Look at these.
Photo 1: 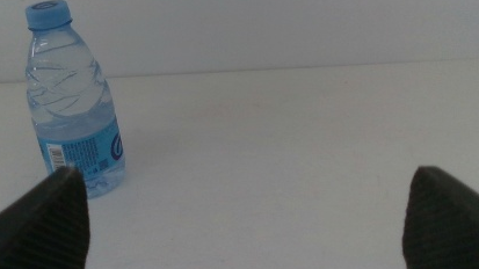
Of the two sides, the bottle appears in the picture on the left.
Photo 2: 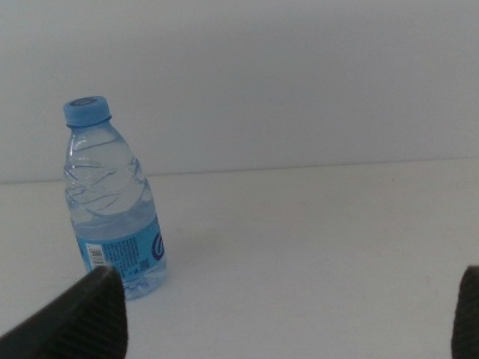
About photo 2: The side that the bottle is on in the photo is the left.
